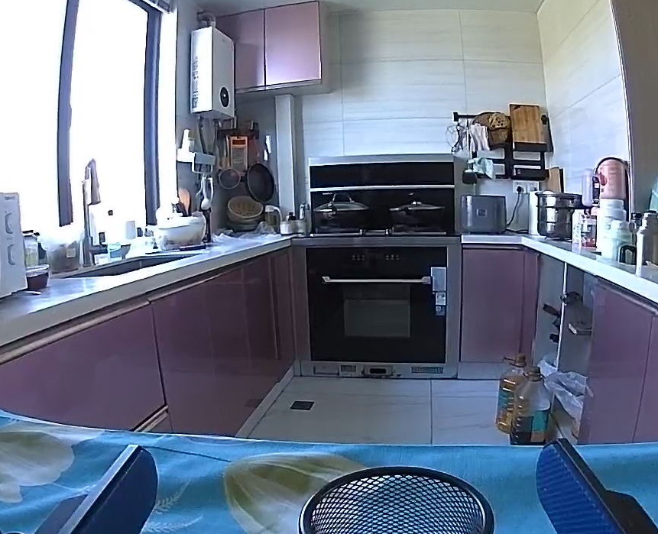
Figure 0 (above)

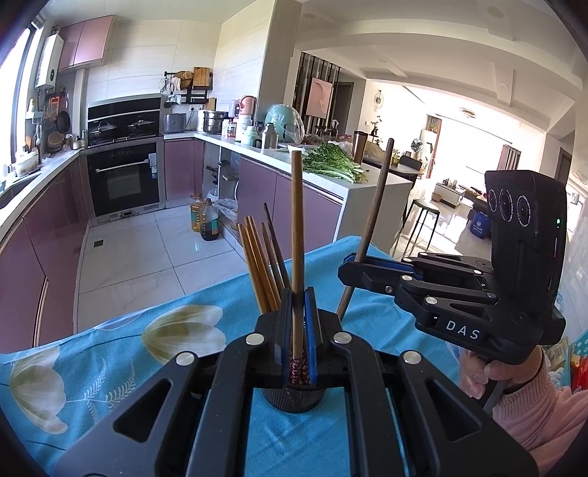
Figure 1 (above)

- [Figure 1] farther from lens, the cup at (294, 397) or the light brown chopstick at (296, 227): cup
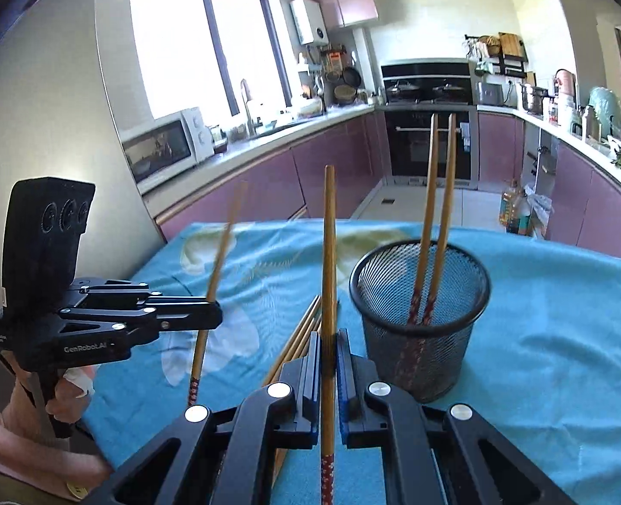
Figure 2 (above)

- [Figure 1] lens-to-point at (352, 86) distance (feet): 12.1
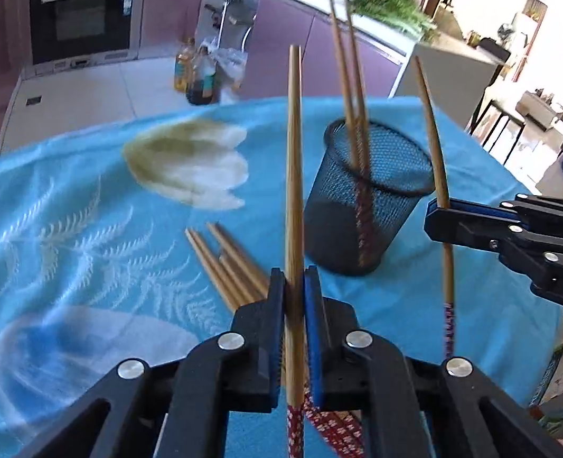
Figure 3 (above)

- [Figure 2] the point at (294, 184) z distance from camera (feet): 4.0
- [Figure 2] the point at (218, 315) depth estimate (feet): 0.5
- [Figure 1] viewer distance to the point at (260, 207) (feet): 4.2
